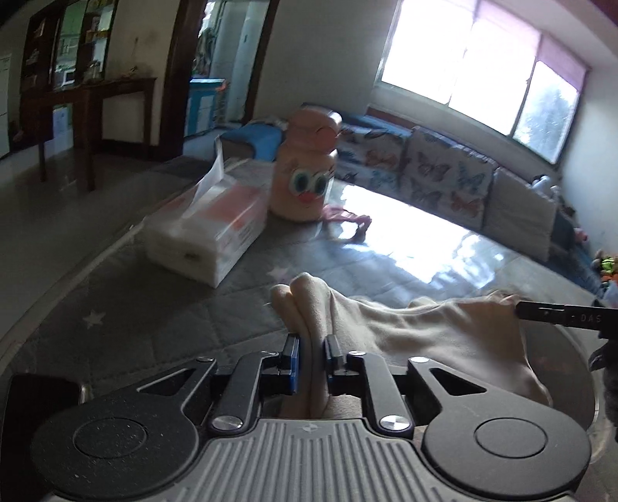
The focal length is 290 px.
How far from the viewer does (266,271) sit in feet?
0.99

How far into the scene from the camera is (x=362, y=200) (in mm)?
529

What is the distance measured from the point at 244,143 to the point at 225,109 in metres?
2.84

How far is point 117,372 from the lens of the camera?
0.555ft

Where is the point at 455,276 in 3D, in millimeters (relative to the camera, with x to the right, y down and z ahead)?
(218, 7, 397)

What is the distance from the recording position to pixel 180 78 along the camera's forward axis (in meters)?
1.86

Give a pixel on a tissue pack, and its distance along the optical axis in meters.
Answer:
(204,231), 0.233 meters

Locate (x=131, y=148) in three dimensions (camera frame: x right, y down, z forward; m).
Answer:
(-1.699, -1.165, 2.133)

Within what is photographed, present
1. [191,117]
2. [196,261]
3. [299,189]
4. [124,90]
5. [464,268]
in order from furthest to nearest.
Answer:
1. [191,117]
2. [124,90]
3. [464,268]
4. [299,189]
5. [196,261]

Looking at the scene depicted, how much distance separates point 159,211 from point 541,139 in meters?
3.31

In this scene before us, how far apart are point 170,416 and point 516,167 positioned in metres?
3.07

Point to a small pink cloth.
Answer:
(347, 216)

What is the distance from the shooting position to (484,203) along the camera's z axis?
1622mm

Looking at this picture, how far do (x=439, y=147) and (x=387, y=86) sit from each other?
101.3cm

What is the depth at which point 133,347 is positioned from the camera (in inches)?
7.47

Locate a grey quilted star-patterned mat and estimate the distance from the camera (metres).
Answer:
(162, 309), 0.227 metres

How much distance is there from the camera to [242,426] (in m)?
0.06

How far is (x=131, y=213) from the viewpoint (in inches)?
59.21

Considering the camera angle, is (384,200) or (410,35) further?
(410,35)

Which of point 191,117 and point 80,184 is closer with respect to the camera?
point 80,184

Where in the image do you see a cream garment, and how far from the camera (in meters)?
(432, 332), 0.233 meters
